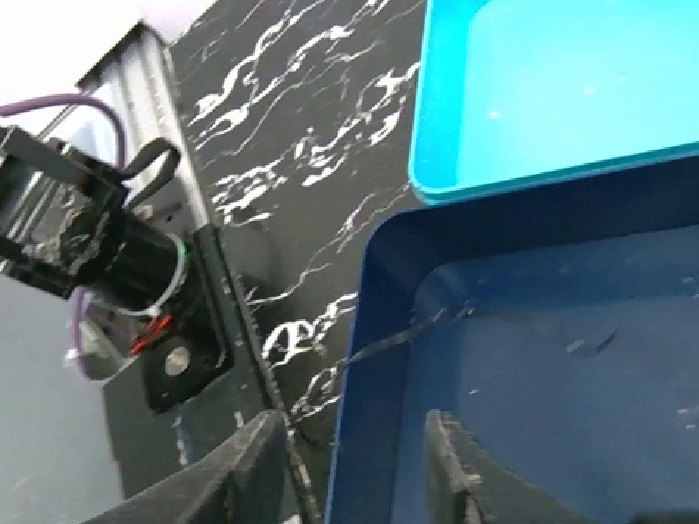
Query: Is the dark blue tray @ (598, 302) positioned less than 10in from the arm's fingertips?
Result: yes
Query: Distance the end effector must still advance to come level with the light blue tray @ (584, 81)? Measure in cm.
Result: 25.0cm
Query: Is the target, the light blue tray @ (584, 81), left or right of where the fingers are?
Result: right
